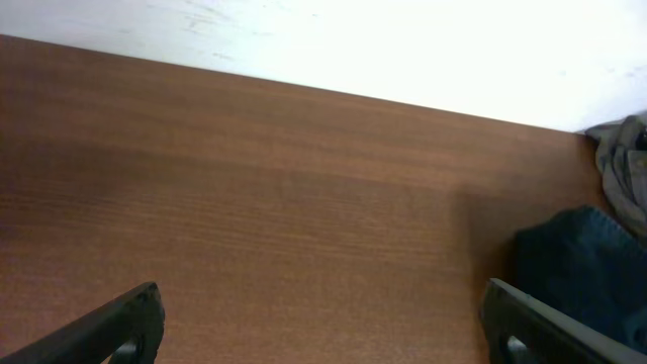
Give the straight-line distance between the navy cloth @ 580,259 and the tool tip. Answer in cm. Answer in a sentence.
Distance from the claw tips to the navy cloth @ 580,259 is estimated at 37.6 centimetres.

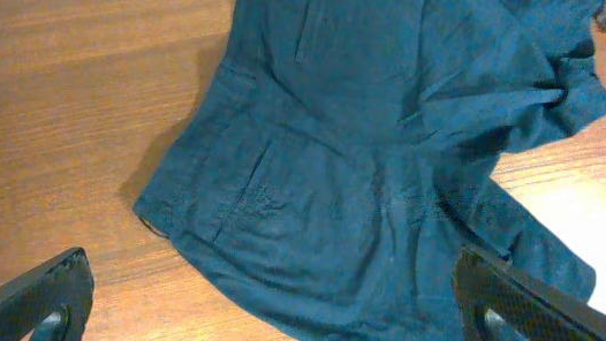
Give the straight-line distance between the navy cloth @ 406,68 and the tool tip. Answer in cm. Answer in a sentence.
Distance from the claw tips to the navy cloth @ 406,68 is estimated at 42.7 centimetres.

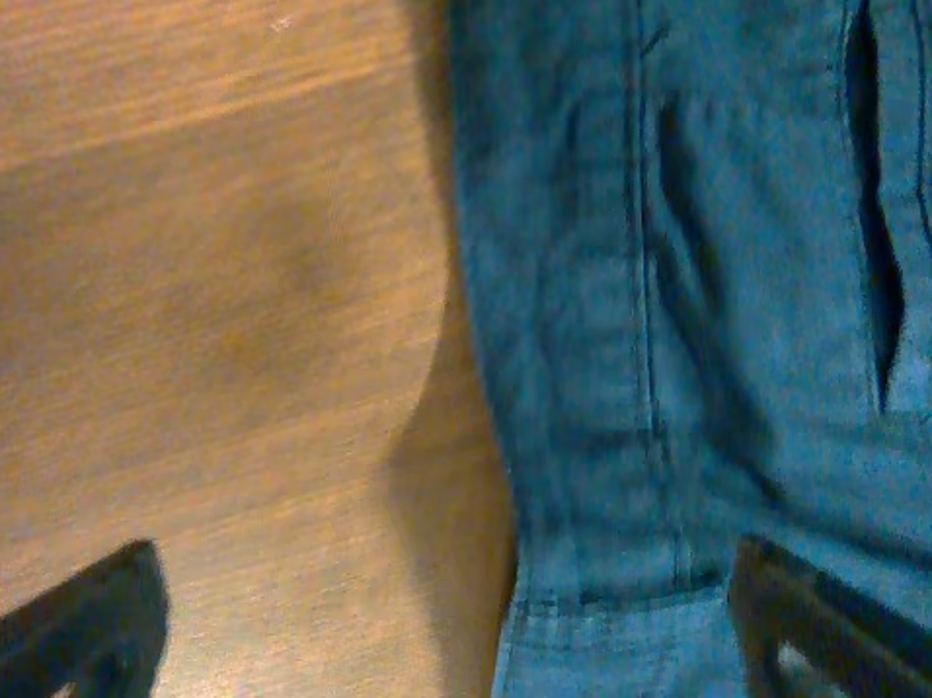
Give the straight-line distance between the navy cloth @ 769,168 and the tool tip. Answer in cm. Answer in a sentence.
Distance from the claw tips to the navy cloth @ 769,168 is estimated at 12.9 centimetres.

